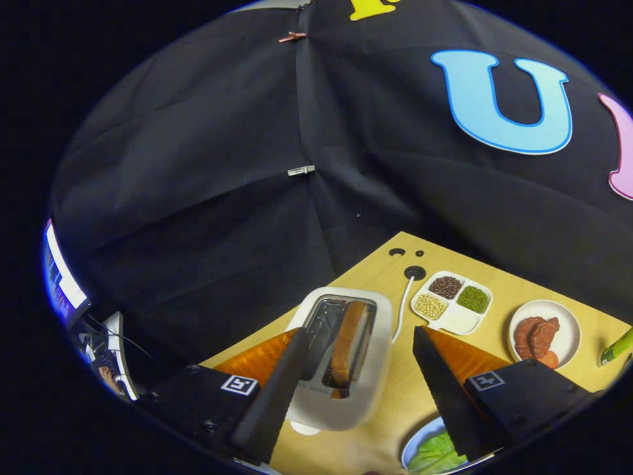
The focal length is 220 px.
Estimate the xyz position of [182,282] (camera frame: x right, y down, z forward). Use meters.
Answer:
(-0.487, 0.168, 0.650)

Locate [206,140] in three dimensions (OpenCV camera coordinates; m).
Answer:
(-0.365, -0.344, 0.549)

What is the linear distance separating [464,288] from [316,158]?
0.697 meters

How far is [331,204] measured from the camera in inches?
33.44

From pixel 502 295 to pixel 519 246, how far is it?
0.514 ft

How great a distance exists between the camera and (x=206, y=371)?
0.073m

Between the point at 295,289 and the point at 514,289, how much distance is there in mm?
818

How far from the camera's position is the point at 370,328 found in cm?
21.5

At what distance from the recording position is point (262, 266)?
0.808 metres

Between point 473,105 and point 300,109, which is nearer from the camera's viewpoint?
point 473,105

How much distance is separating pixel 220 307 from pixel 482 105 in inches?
42.25

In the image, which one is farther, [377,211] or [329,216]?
[329,216]

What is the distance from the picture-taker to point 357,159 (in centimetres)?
69.2

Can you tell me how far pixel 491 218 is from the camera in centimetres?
40.4

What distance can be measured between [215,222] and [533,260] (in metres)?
0.939

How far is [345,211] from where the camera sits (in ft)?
2.770

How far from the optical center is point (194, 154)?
546 millimetres

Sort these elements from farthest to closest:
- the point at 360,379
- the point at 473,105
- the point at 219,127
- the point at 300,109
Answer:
the point at 300,109 > the point at 219,127 > the point at 473,105 > the point at 360,379

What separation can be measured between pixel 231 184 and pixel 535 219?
86.1 cm

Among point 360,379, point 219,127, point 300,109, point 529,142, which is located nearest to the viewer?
point 360,379

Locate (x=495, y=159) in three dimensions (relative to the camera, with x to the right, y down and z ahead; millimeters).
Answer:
(380, -212, 327)

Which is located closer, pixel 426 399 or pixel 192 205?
pixel 426 399

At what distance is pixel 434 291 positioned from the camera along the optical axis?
39.6 cm
